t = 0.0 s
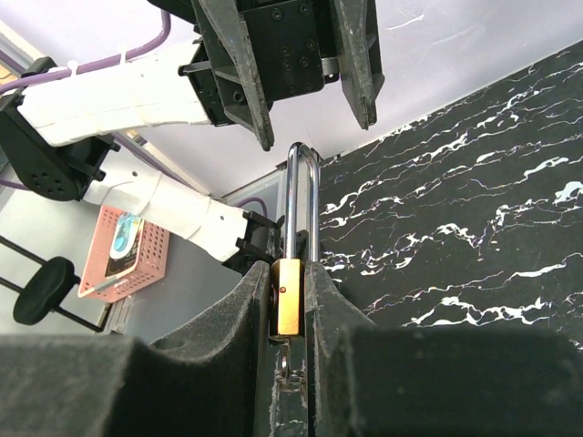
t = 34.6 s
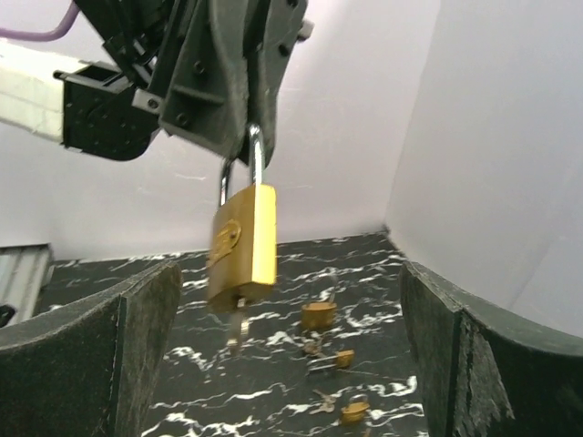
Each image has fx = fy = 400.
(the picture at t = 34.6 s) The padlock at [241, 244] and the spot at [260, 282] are 1.7 cm apart.
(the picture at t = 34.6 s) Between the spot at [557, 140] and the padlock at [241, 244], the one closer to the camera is the padlock at [241, 244].
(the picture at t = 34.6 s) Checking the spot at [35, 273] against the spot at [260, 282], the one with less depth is the spot at [260, 282].
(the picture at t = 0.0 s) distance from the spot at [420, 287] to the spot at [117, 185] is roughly 38.9 cm
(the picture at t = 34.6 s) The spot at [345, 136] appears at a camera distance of 84.1 cm.
